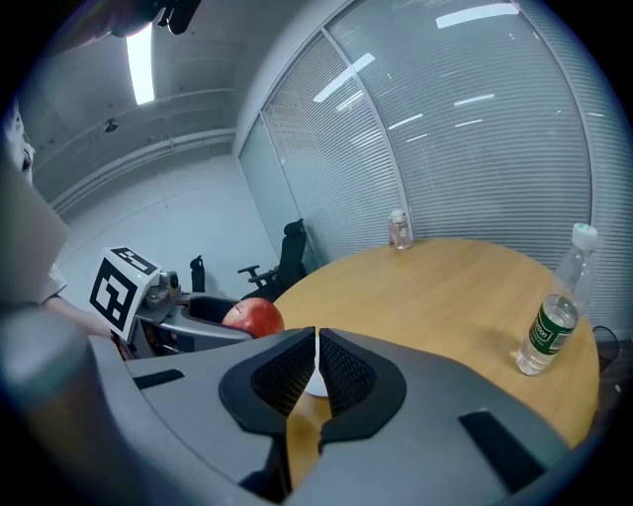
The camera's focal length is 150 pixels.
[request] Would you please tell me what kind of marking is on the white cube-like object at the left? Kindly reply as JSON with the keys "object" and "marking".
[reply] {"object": "white cube-like object", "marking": "black and white square fiducial marker pattern"}
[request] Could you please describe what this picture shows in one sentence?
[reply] A fisheye view from a gripper shows a round wooden table with clear bottles on it, a red apple near another gripper, and a room with glass partitions and blinds.
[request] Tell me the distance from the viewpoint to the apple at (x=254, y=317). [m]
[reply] 0.153 metres from the camera.
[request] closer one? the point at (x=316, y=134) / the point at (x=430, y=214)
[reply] The point at (x=430, y=214) is nearer.
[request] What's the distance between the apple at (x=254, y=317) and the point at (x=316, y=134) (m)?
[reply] They're about 1.296 metres apart.
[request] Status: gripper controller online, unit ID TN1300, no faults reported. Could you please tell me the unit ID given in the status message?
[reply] The unit ID is TN1300.
